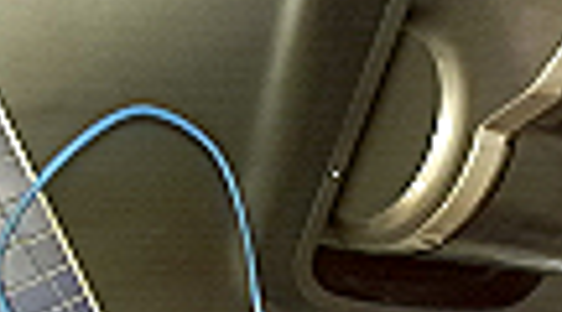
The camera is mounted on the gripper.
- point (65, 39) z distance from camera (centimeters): 21
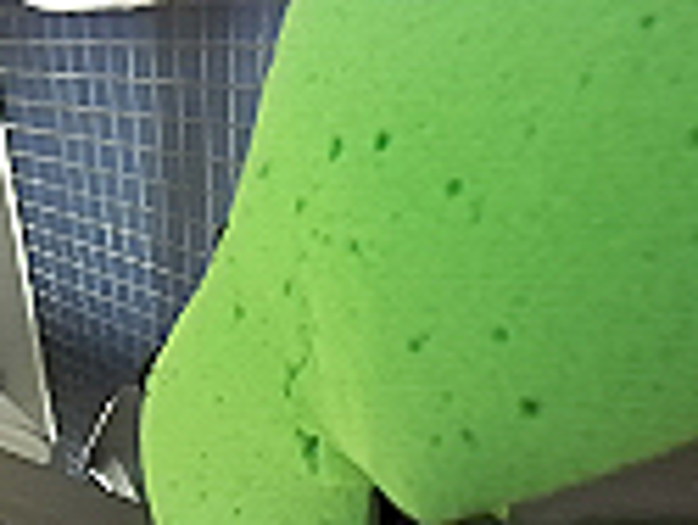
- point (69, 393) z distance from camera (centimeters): 111
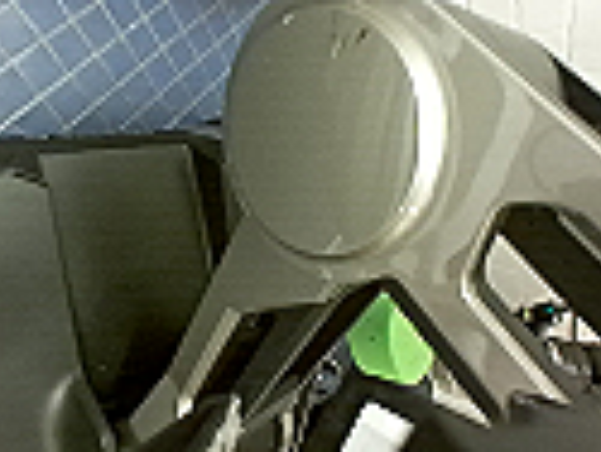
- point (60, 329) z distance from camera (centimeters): 37
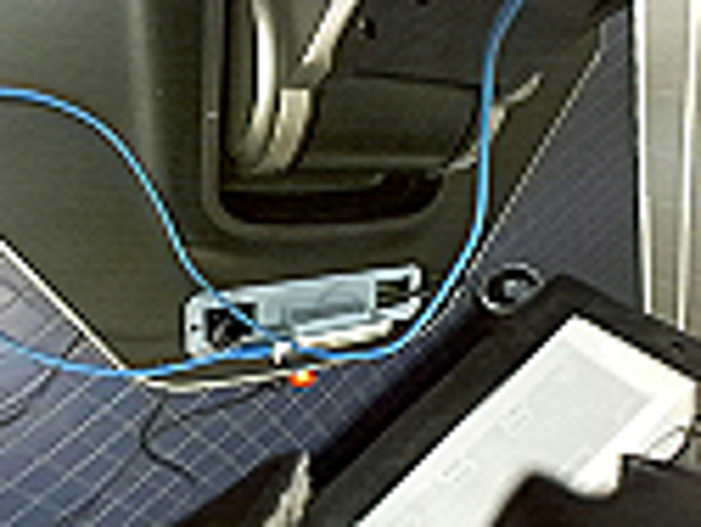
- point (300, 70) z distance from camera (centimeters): 25
